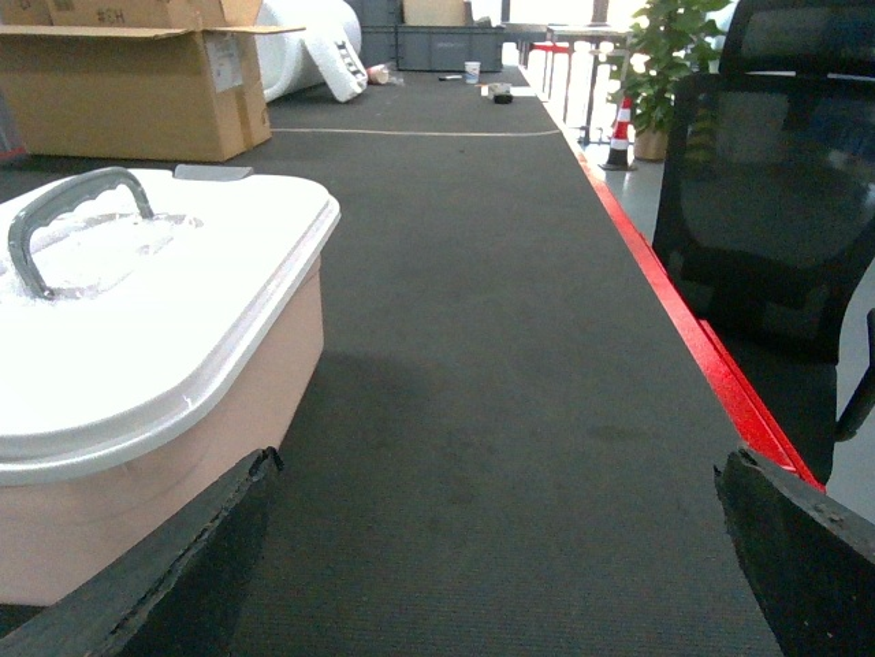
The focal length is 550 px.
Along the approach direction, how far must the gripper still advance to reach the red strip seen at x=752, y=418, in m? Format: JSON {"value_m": 0.285}
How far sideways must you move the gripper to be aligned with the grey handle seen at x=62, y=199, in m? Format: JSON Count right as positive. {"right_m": -0.242}
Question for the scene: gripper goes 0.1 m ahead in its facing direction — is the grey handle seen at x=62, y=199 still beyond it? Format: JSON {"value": true}
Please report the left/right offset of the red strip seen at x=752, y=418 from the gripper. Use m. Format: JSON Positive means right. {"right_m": 0.240}
